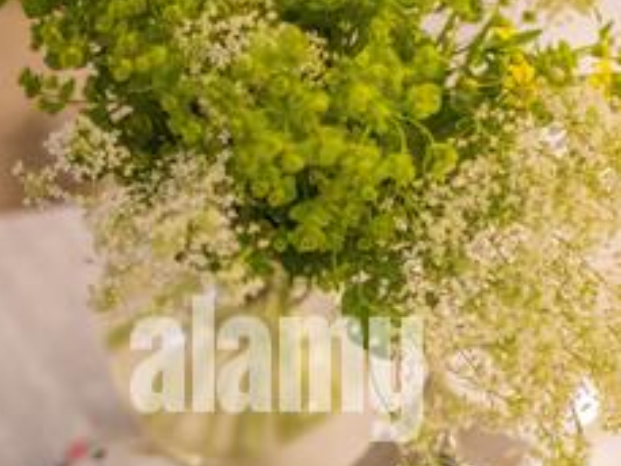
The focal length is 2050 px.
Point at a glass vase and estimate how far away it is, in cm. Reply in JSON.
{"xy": [212, 367], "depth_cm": 139.4}
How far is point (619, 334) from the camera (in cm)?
114.7
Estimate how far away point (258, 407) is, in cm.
142.4
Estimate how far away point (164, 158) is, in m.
1.171
